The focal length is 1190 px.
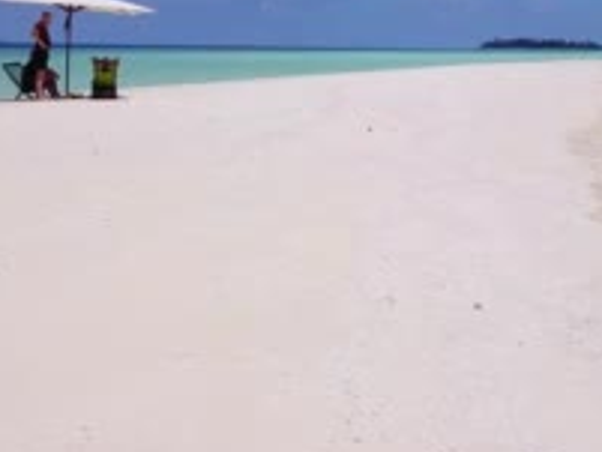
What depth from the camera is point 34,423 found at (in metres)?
4.64

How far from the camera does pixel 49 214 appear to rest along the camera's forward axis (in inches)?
365

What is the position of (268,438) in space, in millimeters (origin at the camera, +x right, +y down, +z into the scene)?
(-112, 782, 4515)

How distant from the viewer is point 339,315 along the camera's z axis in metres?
6.27

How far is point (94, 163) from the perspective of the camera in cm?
1277

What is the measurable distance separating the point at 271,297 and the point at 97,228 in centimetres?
238

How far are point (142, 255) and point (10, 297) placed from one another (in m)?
1.24

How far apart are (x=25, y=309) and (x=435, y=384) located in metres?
2.29

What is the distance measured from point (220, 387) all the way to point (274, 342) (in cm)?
71

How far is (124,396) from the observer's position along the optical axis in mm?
4943

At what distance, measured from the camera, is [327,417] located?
4730 mm

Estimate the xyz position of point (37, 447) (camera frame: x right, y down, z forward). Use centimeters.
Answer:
(-91, 77, 441)

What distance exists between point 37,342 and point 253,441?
5.34 ft

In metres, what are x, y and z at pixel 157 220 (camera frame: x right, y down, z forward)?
(-1.04, -0.05, 9.02)

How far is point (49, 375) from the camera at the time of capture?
522 cm

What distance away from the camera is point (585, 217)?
32.7 feet

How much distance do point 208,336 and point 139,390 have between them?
86 cm

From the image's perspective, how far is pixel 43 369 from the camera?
209 inches
